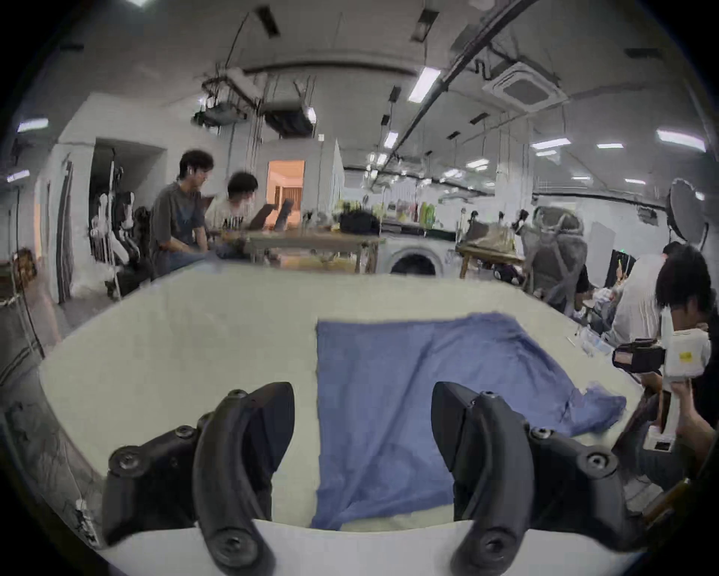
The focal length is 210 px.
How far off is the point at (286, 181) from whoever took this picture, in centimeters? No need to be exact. roughly 554 centimeters
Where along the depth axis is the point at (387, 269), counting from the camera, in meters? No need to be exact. roughly 1.51 meters
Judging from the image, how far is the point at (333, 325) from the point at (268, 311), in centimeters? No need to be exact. roughly 20 centimeters
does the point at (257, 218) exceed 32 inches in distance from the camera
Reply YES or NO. YES
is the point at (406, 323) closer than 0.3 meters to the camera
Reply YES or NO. NO
